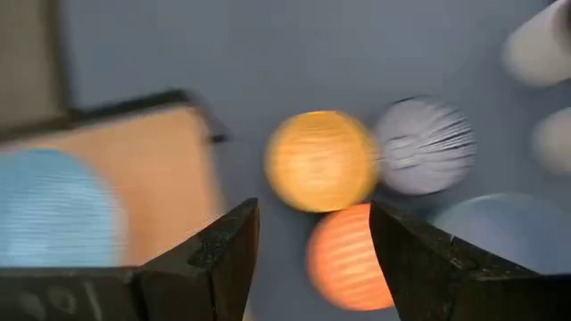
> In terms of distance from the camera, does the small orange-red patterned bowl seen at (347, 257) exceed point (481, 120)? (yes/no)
no
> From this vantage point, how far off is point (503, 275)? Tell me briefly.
About 5.4 centimetres from the camera.
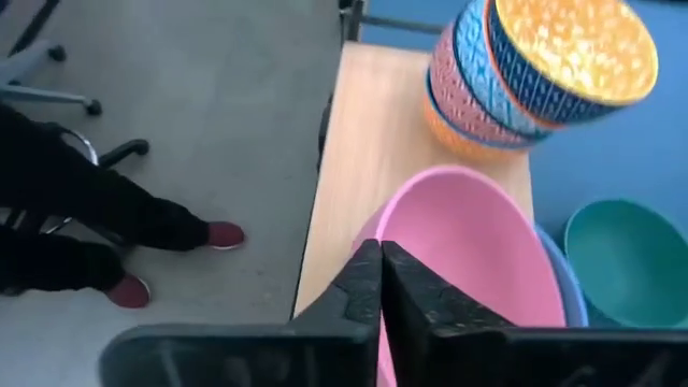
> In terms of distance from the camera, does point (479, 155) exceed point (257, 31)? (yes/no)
no
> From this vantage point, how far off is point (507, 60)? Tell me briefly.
About 20.7 centimetres from the camera.
